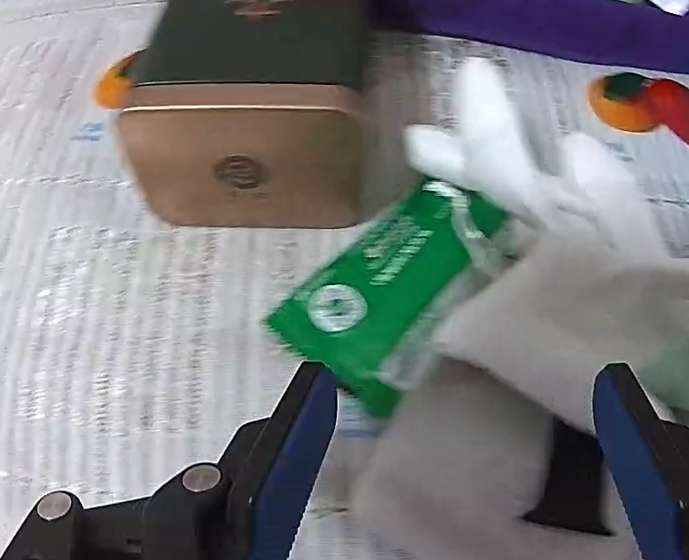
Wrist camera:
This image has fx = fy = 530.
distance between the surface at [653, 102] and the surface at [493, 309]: 178 millimetres
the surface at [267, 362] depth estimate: 175 millimetres
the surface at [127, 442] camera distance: 161 millimetres
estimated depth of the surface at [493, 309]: 152 millimetres
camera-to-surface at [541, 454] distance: 158 millimetres
